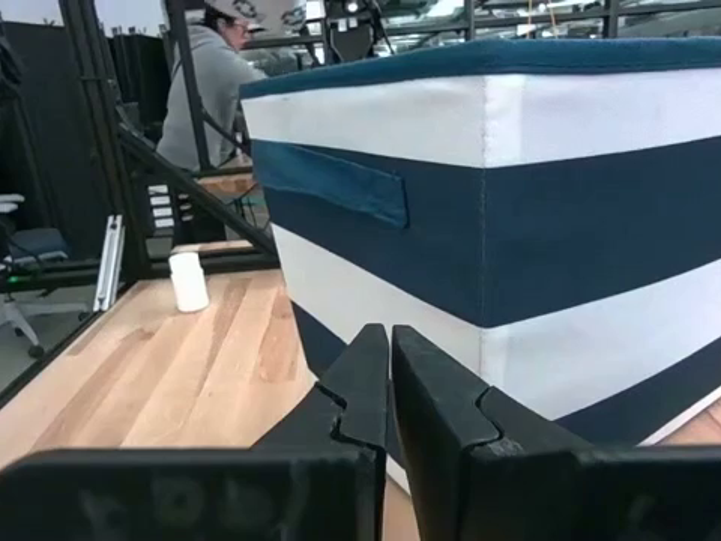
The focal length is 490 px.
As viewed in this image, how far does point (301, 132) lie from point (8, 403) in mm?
408

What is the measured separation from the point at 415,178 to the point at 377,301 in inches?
3.41

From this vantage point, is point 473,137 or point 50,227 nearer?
point 473,137

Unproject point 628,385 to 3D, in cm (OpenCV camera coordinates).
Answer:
(14.4, 6.2, 26.4)

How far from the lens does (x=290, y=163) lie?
0.24 meters

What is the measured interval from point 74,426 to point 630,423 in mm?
427

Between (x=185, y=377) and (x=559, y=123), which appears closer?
(x=559, y=123)

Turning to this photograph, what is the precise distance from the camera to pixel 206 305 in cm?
64.9

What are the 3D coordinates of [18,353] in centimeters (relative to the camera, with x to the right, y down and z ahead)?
(-168.4, 41.0, 236.3)

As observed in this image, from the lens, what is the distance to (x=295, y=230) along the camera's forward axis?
336mm

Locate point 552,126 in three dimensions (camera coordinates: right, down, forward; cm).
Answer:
(6.5, -4.9, 16.6)

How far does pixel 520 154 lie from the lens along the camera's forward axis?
0.17m

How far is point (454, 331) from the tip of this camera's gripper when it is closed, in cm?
10.8

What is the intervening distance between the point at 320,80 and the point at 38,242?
2955mm

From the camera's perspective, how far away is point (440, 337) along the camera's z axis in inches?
8.76

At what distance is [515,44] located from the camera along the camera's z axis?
0.492 feet

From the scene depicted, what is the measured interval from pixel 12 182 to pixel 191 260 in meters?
3.05

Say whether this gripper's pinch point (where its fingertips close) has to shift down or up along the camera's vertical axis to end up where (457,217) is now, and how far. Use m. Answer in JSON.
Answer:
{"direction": "up", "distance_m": 0.038}

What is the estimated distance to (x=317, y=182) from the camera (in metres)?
0.24

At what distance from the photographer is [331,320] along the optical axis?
334mm

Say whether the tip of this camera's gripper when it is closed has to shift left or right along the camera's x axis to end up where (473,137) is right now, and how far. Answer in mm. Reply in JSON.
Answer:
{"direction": "right", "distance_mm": 29}

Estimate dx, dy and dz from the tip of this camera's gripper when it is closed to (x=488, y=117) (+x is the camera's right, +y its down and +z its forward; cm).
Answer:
(3.3, -6.8, 4.9)

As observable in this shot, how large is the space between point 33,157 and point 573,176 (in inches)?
137.41

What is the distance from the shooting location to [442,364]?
8.4 cm

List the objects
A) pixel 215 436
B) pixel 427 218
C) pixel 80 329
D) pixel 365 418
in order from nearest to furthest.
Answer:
pixel 365 418
pixel 427 218
pixel 215 436
pixel 80 329

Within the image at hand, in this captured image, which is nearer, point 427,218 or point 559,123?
point 559,123

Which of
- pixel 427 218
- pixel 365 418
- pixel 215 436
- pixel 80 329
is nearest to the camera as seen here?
pixel 365 418
